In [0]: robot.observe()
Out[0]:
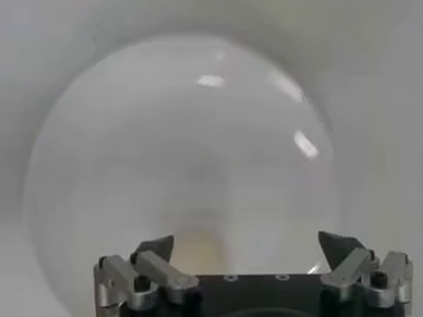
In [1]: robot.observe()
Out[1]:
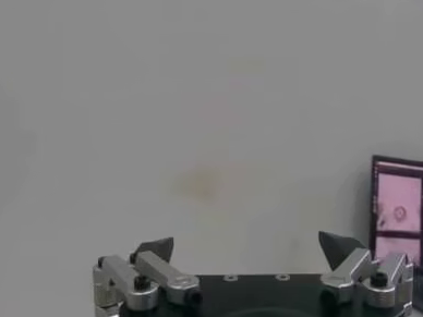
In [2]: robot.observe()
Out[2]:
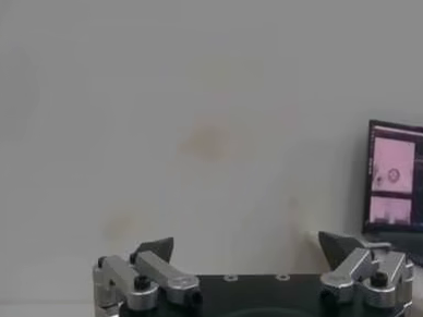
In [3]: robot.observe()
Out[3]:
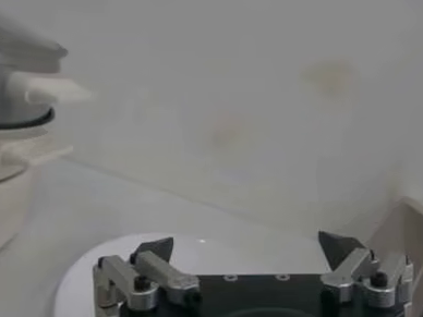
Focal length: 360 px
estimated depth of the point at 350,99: 688mm
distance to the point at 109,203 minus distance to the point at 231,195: -136mm
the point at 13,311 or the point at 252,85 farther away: The point at 252,85
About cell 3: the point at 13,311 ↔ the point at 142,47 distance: 486mm
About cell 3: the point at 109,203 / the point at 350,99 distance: 485mm
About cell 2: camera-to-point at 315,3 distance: 759mm
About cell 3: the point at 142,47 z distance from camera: 671mm
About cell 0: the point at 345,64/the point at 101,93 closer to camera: The point at 101,93
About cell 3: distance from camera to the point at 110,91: 685mm
